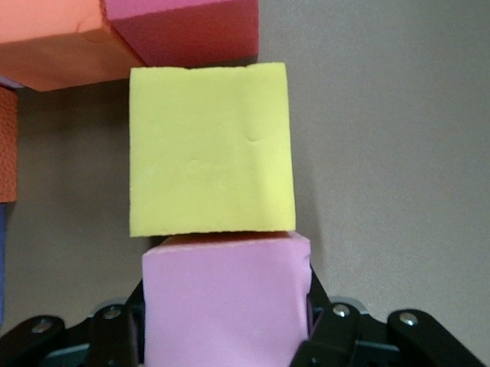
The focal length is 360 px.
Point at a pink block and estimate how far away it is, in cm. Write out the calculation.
Location: (225, 294)
Edges: (146, 302), (306, 299)
Size in the image = √((306 - 146)² + (302 - 299)²) = 160 px
Physical size ≈ 5.4 cm
Distance from the camera = focal length × physical size / size in the image = 360 × 5.4 / 160 = 12.2 cm
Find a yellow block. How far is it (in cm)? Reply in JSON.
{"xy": [209, 149], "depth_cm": 13.0}
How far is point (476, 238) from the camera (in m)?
0.183
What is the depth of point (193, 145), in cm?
13.0
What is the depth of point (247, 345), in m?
0.118
